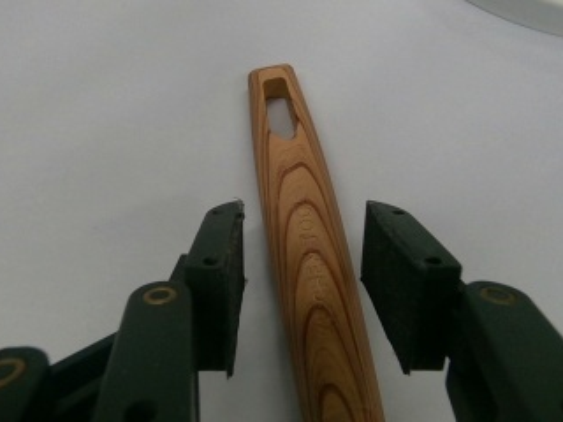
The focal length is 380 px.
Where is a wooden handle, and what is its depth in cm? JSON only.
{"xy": [319, 299], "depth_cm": 11.0}
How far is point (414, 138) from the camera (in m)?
0.131
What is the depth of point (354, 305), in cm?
10.1
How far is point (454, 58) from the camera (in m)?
0.136
